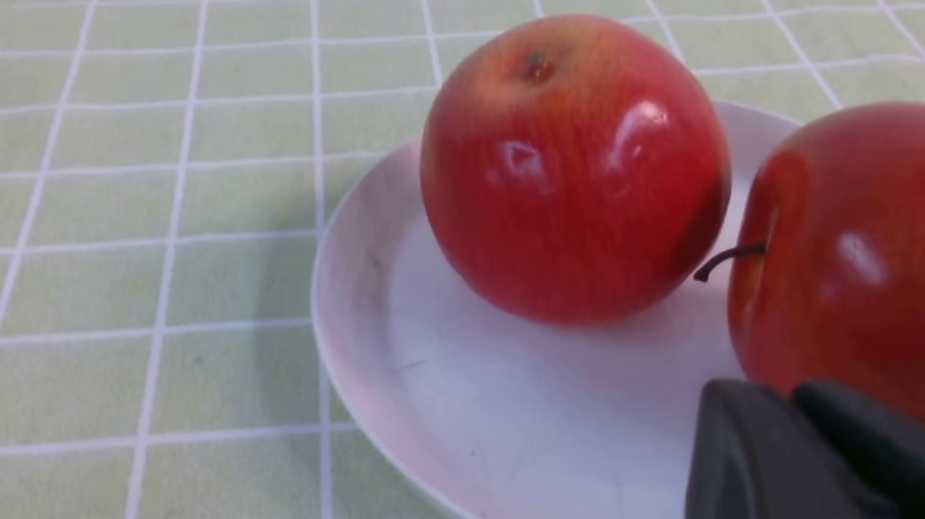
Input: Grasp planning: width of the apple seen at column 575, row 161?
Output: 7.6 cm
